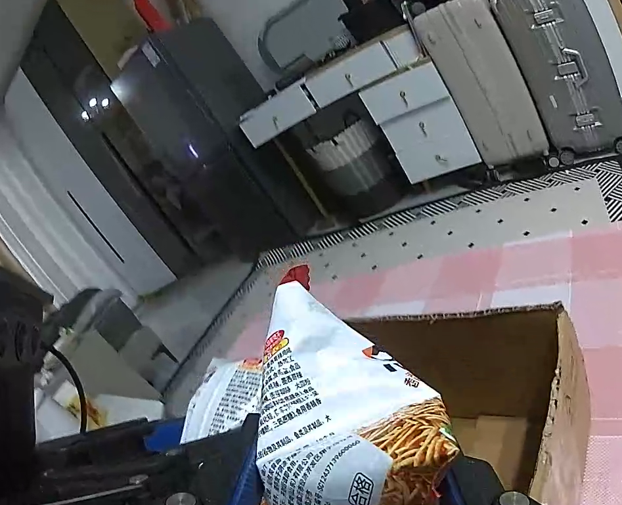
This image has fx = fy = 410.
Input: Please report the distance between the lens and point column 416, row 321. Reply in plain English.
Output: Depth: 0.21 m.
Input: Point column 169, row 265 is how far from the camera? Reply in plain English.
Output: Around 3.02 m.
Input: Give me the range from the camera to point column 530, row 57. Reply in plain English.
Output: Estimated at 1.17 m.
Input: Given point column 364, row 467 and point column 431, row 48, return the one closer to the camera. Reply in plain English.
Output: The closer one is point column 364, row 467.
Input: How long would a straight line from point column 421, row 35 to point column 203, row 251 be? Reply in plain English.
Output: It's about 2.02 m.
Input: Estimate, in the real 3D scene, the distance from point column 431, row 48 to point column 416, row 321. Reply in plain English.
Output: They're about 1.44 m apart.
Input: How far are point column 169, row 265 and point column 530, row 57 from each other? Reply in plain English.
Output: 2.73 m
